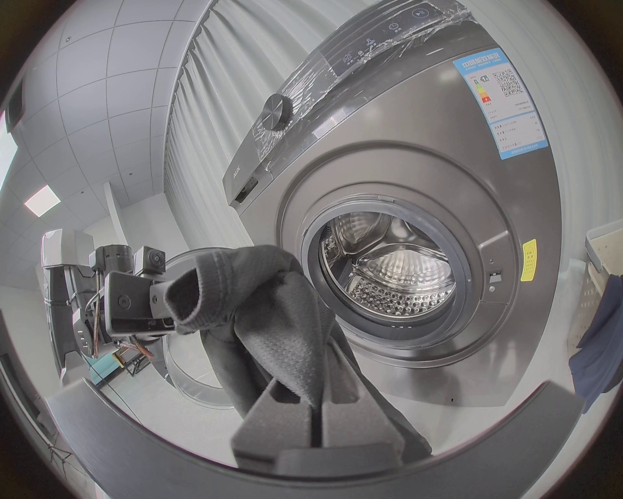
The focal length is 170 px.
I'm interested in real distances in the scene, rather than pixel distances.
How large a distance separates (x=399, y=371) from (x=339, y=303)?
234 millimetres

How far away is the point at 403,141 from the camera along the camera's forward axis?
0.153 metres

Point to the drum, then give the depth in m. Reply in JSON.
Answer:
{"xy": [390, 266], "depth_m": 0.552}

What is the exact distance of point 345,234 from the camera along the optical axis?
639mm

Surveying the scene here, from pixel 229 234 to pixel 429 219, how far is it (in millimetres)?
1779

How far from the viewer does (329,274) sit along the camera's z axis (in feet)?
1.437

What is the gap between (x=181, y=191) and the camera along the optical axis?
88.67 inches

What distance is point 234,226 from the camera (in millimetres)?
1510

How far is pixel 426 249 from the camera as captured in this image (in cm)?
45.7

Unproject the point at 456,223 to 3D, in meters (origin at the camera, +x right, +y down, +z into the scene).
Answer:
(0.173, -0.030, 0.162)

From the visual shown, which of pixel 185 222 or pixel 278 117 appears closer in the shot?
pixel 278 117

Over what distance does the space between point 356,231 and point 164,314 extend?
57.8 centimetres

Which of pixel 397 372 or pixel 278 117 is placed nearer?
pixel 278 117

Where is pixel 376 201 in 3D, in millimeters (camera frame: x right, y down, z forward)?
(85, -63, 210)

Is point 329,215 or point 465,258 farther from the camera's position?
point 329,215

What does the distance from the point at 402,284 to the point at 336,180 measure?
44.2 centimetres

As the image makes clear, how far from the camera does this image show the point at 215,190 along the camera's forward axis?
146.3cm

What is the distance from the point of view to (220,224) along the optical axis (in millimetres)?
1695
